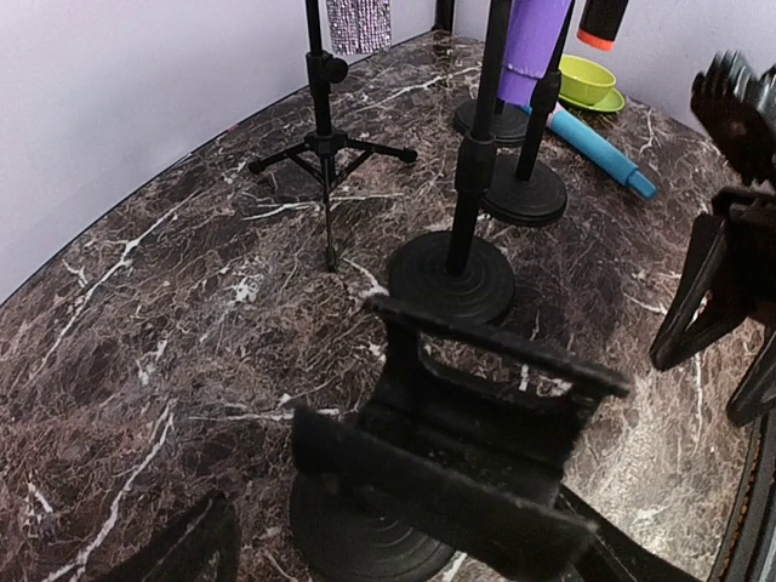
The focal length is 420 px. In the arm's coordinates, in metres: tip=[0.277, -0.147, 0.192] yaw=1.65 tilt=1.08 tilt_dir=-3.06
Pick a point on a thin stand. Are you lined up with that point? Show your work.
Thin stand: pixel (526, 197)
Going straight down, the gripper lands at: (387, 546)
Error right in the image ≈ 0.147 m
Error up in the image ≈ 0.311 m
Image right, in the arm's axes = (cos(yaw), sin(yaw)) = (cos(1.65), sin(1.65)) = (-0.079, 0.997)
Image up, in the arm's axes = (-sin(yaw), cos(yaw)) = (-0.997, -0.079)
Move = error right · image right + error up · image up = 0.147 · (-0.079, 0.997) + 0.311 · (-0.997, -0.079) = (-0.322, 0.122) m
New position = tip + move = (0.277, -0.147) + (-0.322, 0.122) = (-0.045, -0.025) m
Distance to move = √((-0.322)² + 0.122²) = 0.344 m
Lined up (within 0.02 m)? 0.344 ≥ 0.02, so no
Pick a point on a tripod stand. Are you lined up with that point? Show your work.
Tripod stand: pixel (327, 69)
Going straight down, the gripper lands at: (387, 546)
Error right in the image ≈ -0.043 m
Error up in the image ≈ 0.312 m
Image right, in the arm's axes = (cos(yaw), sin(yaw)) = (cos(1.65), sin(1.65)) = (-0.079, 0.997)
Image up, in the arm's axes = (-sin(yaw), cos(yaw)) = (-0.997, -0.079)
Move = error right · image right + error up · image up = -0.043 · (-0.079, 0.997) + 0.312 · (-0.997, -0.079) = (-0.308, -0.068) m
New position = tip + move = (0.277, -0.147) + (-0.308, -0.068) = (-0.031, -0.215) m
Distance to move = √((-0.308)² + (-0.068)²) = 0.315 m
Lined up (within 0.02 m)? 0.315 ≥ 0.02, so no
